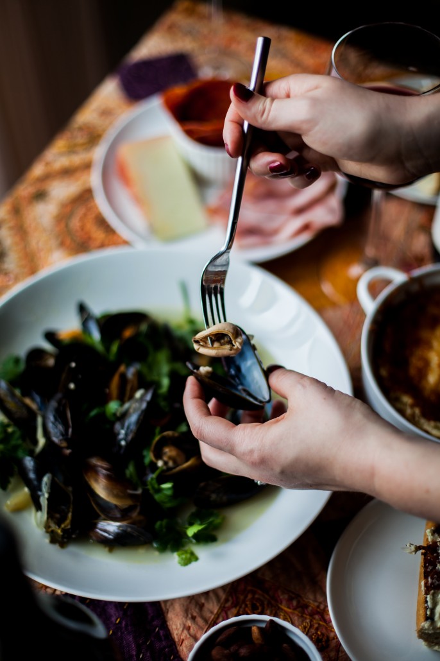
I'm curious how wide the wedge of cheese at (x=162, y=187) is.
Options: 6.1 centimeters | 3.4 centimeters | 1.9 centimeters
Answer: 6.1 centimeters
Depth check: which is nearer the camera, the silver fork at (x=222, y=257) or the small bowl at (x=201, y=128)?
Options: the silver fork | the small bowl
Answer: the silver fork
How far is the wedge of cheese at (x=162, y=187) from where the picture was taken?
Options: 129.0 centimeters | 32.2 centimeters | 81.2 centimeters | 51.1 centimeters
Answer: 81.2 centimeters
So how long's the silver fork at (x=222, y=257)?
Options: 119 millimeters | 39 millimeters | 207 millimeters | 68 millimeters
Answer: 207 millimeters
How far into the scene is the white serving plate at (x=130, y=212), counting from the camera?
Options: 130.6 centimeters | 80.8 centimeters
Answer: 80.8 centimeters
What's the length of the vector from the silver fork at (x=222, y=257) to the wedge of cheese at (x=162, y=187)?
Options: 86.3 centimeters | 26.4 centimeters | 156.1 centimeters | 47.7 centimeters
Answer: 26.4 centimeters
